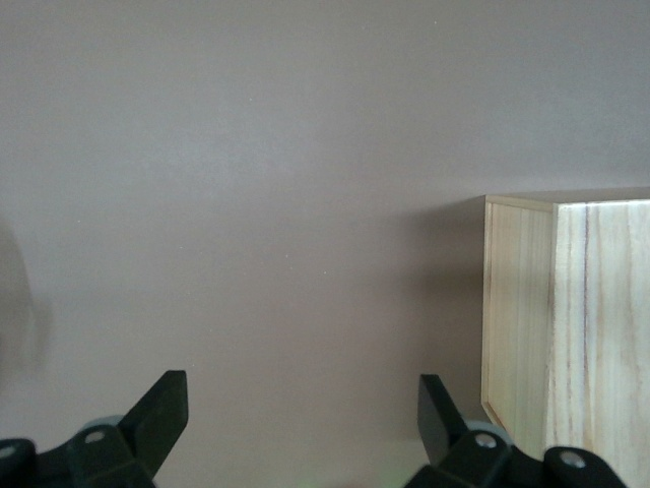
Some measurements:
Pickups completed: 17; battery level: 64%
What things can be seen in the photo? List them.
A wooden box, black gripper fingers, a plain grey surface
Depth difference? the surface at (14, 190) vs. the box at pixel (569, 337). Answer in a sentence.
My estimate is 8.7 in.
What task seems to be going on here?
The gripper is open near a wooden box, but the exact task isn't clear.
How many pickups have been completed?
17 pickups
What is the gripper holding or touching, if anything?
The gripper doesn't appear to be holding anything.
